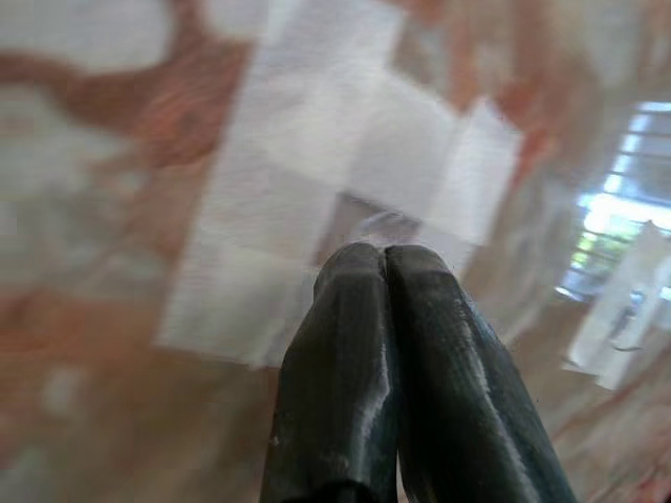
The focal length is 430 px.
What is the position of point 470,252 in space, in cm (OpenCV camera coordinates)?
(4.9, 0.1, 15.4)

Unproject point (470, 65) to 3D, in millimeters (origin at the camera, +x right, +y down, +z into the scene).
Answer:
(39, -53, 123)

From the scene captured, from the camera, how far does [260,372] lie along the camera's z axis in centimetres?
12.2

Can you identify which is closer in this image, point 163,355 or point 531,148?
point 163,355

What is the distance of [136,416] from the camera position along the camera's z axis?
0.11 m

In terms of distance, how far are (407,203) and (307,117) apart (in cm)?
4.3

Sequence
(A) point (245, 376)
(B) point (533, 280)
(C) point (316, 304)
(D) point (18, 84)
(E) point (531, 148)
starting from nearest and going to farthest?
(D) point (18, 84) → (C) point (316, 304) → (A) point (245, 376) → (E) point (531, 148) → (B) point (533, 280)

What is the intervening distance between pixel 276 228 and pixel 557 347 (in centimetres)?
19.1

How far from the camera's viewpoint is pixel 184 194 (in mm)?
94

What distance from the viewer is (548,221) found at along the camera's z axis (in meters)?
0.18

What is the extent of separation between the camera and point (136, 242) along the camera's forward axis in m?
0.09

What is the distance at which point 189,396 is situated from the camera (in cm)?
11.3

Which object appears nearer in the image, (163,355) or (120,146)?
(120,146)

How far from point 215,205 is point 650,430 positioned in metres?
0.52

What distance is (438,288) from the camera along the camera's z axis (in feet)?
0.25

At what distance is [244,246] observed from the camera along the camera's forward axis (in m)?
0.10

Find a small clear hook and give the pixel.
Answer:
[377, 225]

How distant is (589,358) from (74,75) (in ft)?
0.96
